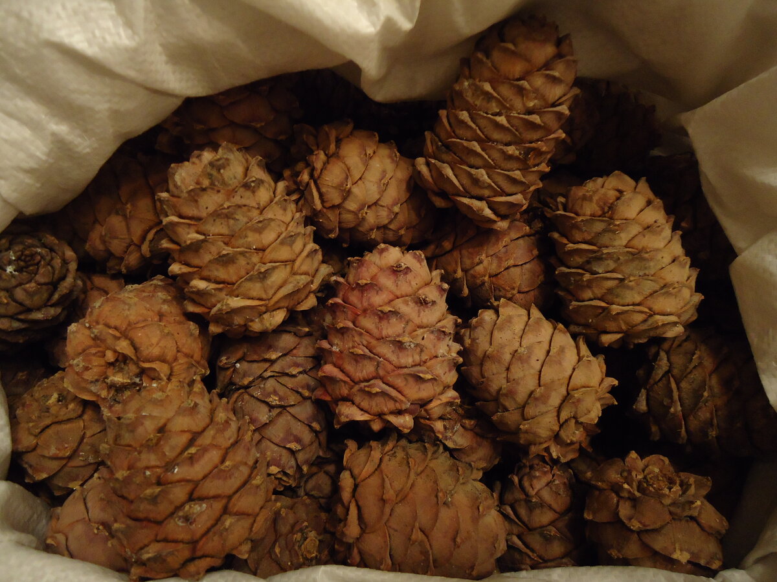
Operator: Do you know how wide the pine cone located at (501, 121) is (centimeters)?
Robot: 4.5
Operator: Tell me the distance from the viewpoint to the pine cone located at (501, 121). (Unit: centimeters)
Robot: 27.3
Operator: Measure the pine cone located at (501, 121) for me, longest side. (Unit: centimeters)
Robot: 8.0
